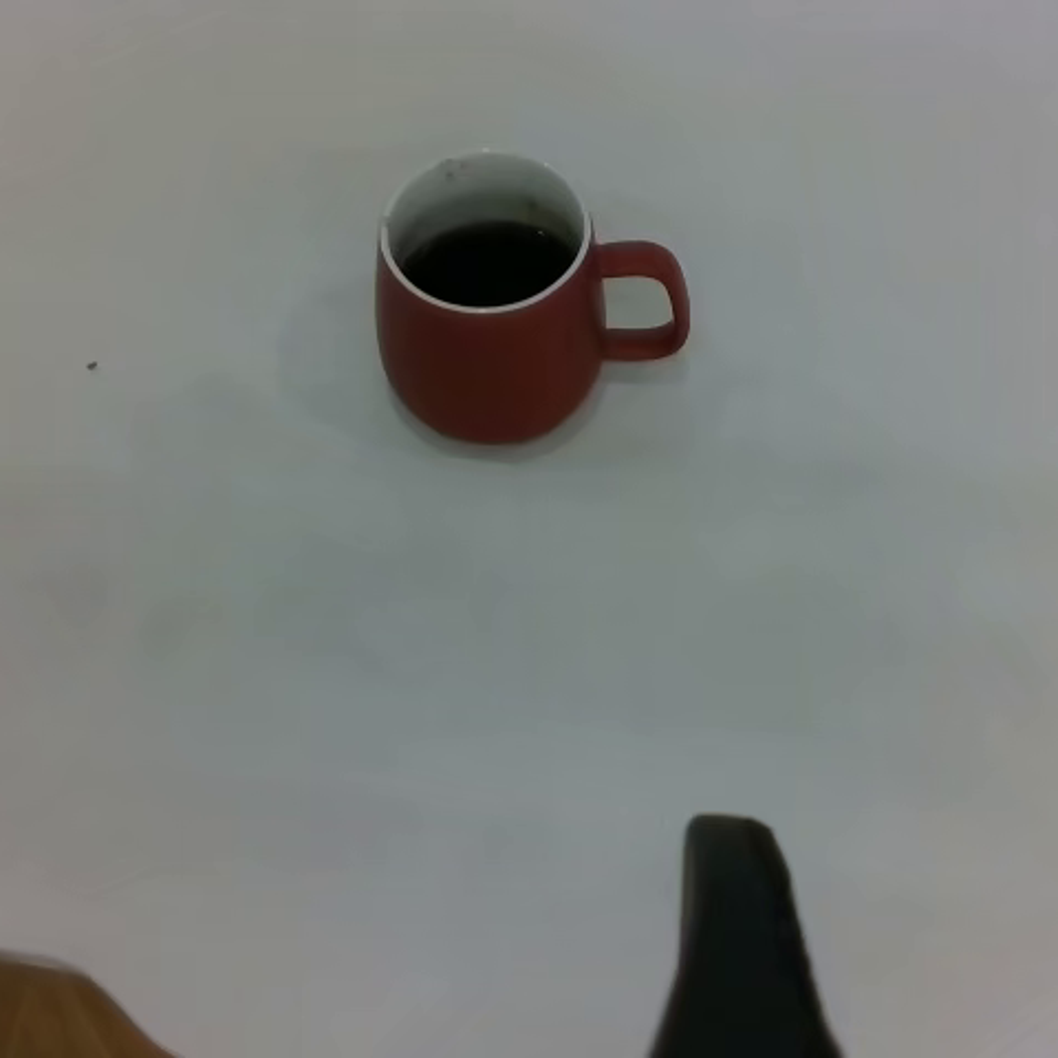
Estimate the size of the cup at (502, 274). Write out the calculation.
Actual size ≈ 10.9 cm
Edge pixels: (434, 166), (583, 403)
Size in pixels = √((583 − 434)² + (403 − 166)²) = 280 px
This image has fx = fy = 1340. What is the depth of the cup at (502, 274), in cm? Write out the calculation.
Depth = focal length × actual size ÷ size in pixels = 1340 × 10.9 ÷ 280 = 52.2 cm
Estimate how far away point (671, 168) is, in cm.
62.8
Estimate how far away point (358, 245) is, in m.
0.608
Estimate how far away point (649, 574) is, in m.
0.526
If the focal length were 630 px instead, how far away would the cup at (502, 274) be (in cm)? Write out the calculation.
Depth = focal length × actual size ÷ size in pixels = 630 × 10.9 ÷ 280 = 24.5 cm
